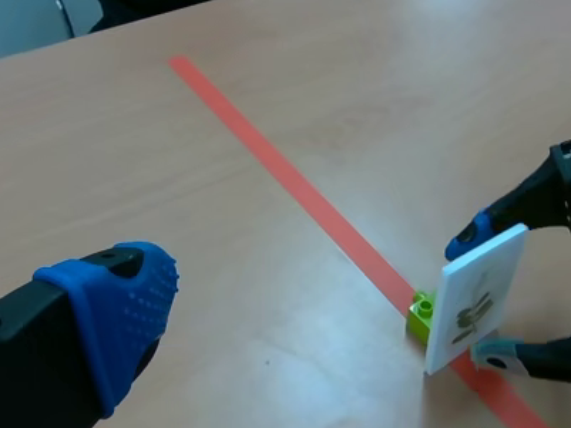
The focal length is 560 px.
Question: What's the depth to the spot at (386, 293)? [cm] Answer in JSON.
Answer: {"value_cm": 36.3}

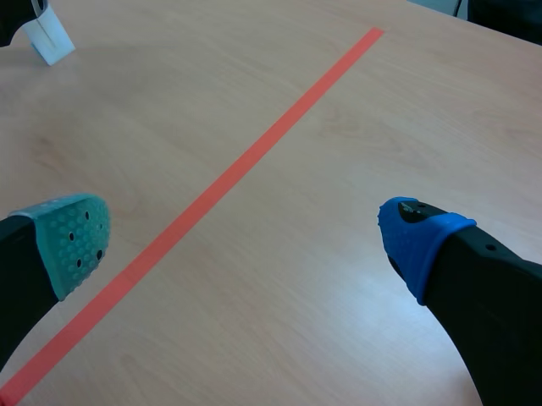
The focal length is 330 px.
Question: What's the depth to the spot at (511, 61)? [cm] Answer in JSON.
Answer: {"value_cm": 45.7}

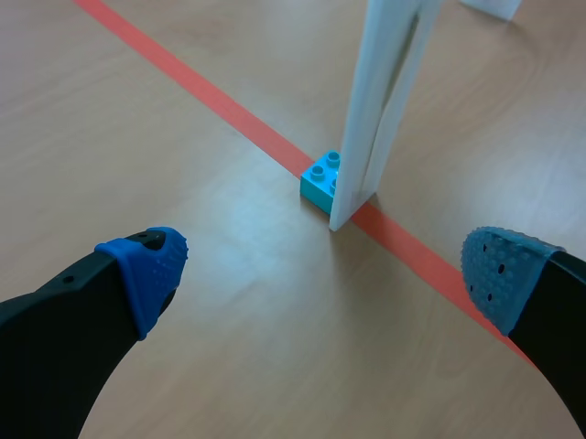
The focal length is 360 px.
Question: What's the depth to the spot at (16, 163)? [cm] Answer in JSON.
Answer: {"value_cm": 23.7}

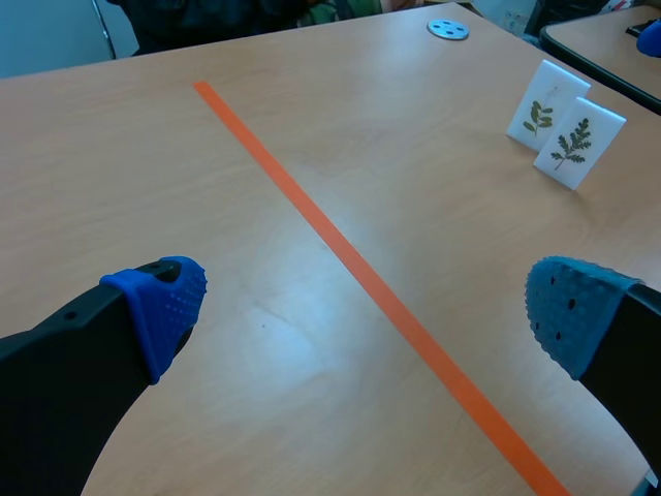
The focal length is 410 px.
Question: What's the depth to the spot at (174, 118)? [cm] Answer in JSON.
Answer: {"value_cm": 44.8}

